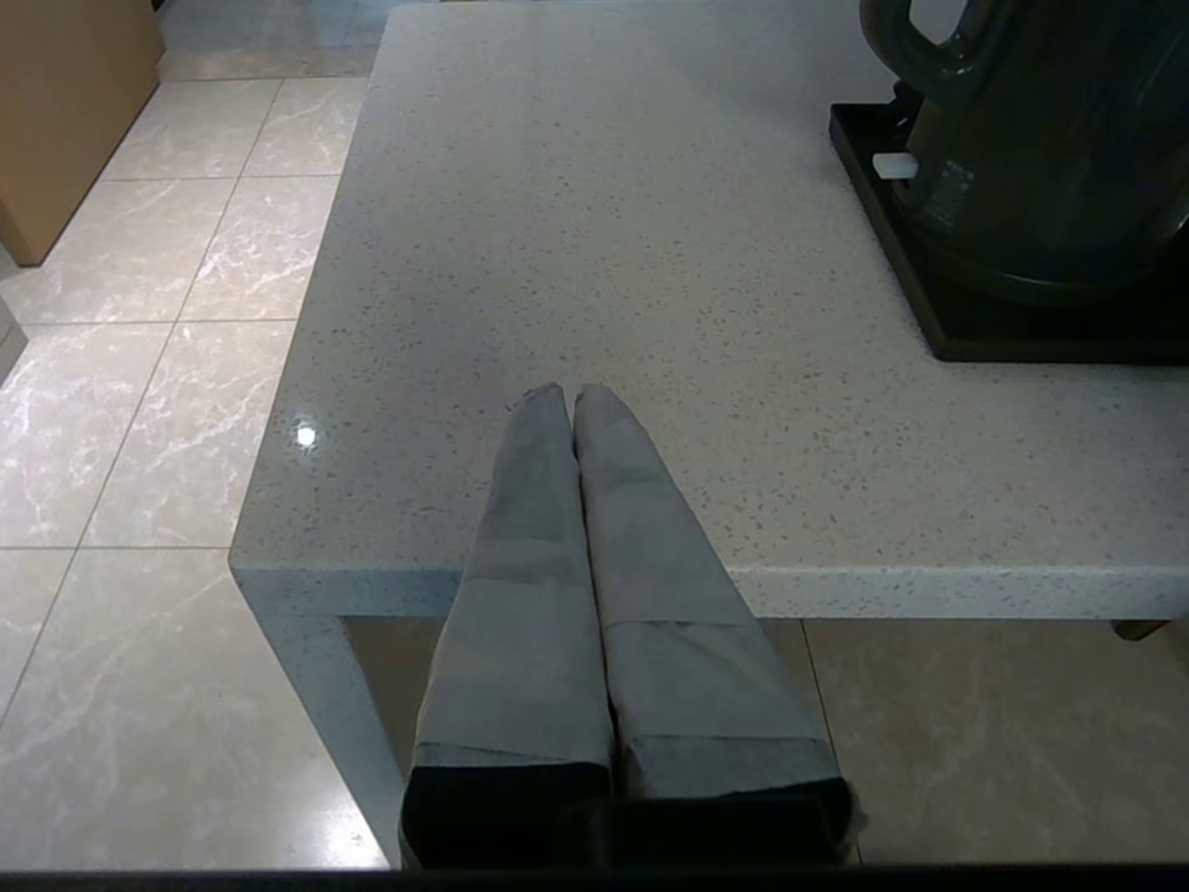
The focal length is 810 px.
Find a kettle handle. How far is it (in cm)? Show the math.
Pixel: (936, 66)
Endpoints: (875, 51), (984, 51)
Size in the image = 984 - 875 = 109 px
Actual size: about 4.9 cm
Depth = focal length * actual size / size in the image = 810 * 4.9 / 109 = 36.4 cm
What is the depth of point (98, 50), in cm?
227.6
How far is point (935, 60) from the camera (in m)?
0.383
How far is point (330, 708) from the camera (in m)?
0.433
